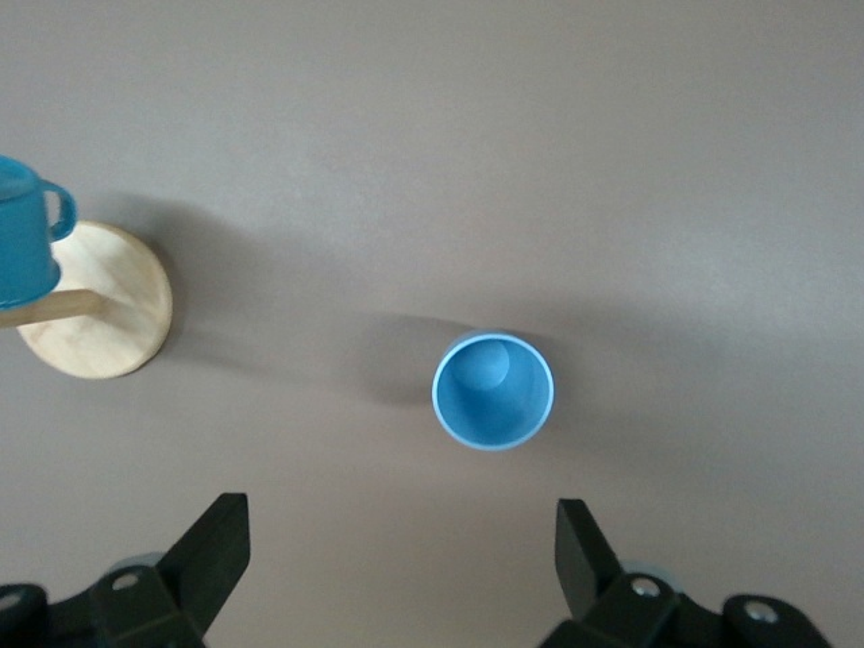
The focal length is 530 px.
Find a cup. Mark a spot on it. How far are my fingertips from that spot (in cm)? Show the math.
Where the fingertips would meet: at (403, 527), depth ~ 16.4 cm
Cup: at (29, 266), depth ~ 31.3 cm
Forward = object depth - fingertip depth = 31.3 - 16.4 = 14.9 cm
Right of the fingertips ~ -23.6 cm
Down from the fingertips ~ -10.0 cm
Total distance = sqrt(forward**2 + right**2 + down**2) = sqrt(14.9**2 + (-23.6)**2 + (-10.0)**2) = 29.6 cm
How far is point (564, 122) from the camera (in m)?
0.420
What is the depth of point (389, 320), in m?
0.445
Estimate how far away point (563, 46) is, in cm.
41.2
